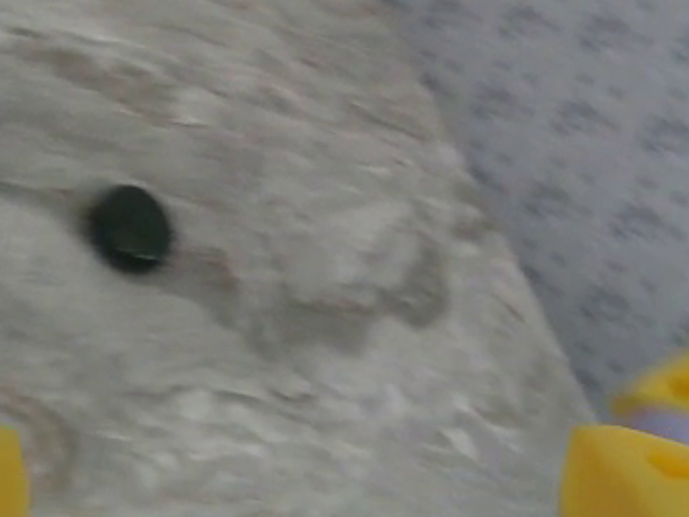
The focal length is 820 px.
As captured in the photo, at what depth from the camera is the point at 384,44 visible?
2.633ft

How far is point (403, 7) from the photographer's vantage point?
0.904m

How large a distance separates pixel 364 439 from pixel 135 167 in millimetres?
214

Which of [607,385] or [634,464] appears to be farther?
[607,385]

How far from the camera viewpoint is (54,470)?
34.8 centimetres

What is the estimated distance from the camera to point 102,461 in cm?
36.7

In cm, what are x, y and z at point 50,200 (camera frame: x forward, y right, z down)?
(40.4, -15.0, -2.9)

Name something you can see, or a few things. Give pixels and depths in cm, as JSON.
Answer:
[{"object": "black disc", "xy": [129, 227], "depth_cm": 41.3}]

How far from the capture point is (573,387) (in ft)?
2.519

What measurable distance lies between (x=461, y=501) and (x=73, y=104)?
1.163 ft

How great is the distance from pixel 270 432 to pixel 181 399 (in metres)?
0.062

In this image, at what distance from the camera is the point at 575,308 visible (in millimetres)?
843

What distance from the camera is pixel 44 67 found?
1.442 ft

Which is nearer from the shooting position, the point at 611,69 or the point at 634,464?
the point at 634,464

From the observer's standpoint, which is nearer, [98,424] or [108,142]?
[98,424]

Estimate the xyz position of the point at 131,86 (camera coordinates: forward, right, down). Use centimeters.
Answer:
(48.9, -13.2, -10.6)

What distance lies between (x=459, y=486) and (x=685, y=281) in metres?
0.348

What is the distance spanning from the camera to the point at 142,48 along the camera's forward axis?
1.677 feet
